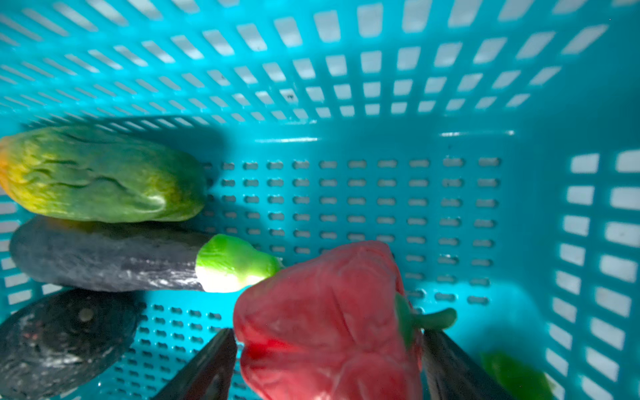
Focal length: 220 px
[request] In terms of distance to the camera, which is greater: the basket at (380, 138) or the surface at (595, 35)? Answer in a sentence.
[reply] Of the pair the basket at (380, 138) and the surface at (595, 35), the one farther out is the basket at (380, 138).
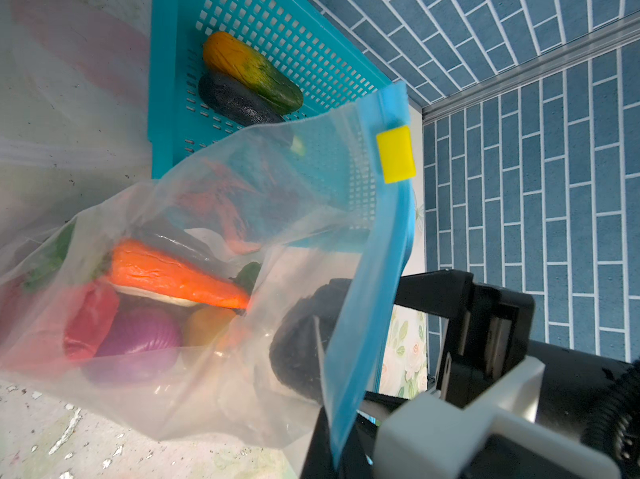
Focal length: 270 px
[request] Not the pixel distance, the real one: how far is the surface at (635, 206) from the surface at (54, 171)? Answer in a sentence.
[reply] The distance of the surface at (635, 206) from the surface at (54, 171) is about 87cm.
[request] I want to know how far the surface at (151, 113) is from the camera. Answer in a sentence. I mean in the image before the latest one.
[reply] The picture puts the surface at (151, 113) at a depth of 11cm.
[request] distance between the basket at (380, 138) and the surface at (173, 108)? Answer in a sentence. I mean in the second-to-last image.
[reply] The Euclidean distance from the basket at (380, 138) to the surface at (173, 108) measures 10cm.
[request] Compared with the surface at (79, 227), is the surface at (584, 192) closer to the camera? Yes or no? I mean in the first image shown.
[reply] yes
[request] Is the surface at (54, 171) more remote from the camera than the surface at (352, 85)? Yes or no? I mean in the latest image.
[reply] no
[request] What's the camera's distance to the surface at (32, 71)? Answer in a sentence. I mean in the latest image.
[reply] Relative to the camera, the surface at (32, 71) sits at a depth of 26cm.
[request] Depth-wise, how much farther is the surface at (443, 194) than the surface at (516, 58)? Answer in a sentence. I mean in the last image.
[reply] The surface at (443, 194) sits deeper in the scene than the surface at (516, 58), by 17cm.
